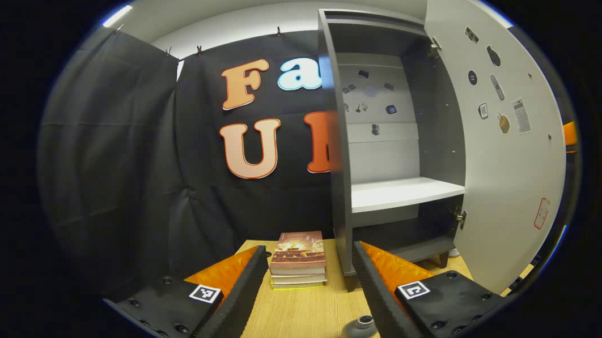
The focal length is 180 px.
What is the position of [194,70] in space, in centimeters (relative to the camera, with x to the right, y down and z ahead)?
(-67.5, -69.0, 83.9)

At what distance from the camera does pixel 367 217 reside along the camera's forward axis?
65.0 centimetres

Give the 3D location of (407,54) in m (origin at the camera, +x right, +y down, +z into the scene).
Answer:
(0.436, -0.544, 0.514)

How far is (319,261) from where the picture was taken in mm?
490

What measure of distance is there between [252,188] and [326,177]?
367 mm

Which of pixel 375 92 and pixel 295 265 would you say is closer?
pixel 295 265

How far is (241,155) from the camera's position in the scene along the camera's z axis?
882mm

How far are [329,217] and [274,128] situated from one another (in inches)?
21.79

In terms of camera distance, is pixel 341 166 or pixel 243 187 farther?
pixel 243 187

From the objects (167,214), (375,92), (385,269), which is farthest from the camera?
(167,214)

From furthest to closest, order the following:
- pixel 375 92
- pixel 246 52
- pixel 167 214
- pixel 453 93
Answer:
pixel 246 52, pixel 167 214, pixel 375 92, pixel 453 93

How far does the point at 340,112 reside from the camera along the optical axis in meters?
0.349

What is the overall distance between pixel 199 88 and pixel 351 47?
0.859 meters

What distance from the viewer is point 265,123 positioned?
851 mm

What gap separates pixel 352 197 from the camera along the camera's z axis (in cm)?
45.5

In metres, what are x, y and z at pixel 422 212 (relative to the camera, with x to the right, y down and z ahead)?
(0.488, 0.204, 0.604)

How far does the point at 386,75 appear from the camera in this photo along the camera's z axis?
0.613 meters

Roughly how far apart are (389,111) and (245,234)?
0.975 metres

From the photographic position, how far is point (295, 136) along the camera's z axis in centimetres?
84.1

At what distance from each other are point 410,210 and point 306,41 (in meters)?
1.132

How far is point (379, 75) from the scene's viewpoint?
24.30 inches

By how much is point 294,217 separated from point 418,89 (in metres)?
0.860
